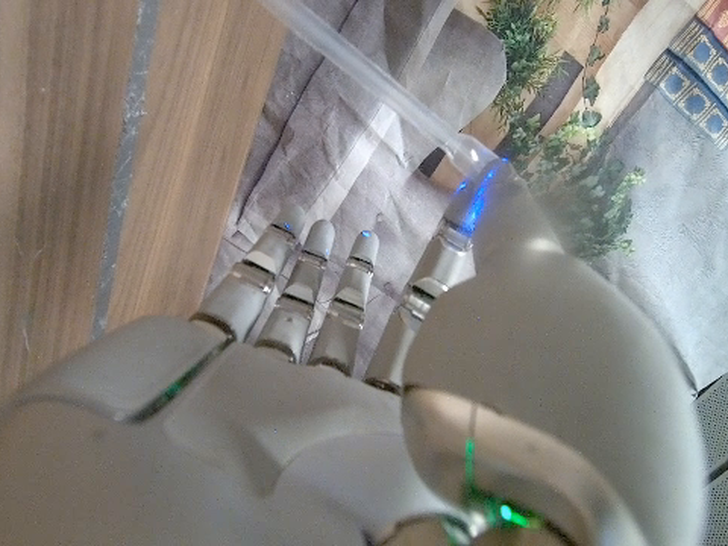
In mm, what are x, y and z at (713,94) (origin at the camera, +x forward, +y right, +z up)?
(419, 417, 196)

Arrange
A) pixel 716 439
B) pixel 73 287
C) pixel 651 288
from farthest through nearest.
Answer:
pixel 716 439 → pixel 651 288 → pixel 73 287

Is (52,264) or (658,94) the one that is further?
(658,94)

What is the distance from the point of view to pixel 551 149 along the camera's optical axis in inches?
17.28

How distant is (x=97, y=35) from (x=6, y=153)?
0.230 ft

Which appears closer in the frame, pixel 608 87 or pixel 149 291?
pixel 149 291

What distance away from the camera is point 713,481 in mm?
1084

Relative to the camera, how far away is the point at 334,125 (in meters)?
0.465

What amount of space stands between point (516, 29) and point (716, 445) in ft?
4.584

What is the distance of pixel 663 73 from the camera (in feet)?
1.359

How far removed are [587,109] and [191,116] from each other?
44.5 centimetres

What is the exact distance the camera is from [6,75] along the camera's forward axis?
5.46 inches

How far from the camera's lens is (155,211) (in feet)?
0.970

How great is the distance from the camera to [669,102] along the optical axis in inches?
16.73

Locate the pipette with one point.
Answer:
(381, 88)

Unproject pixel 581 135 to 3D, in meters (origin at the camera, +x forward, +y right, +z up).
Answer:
(0.430, 0.269, 0.157)

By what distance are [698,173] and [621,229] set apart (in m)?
0.110

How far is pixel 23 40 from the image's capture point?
139 millimetres
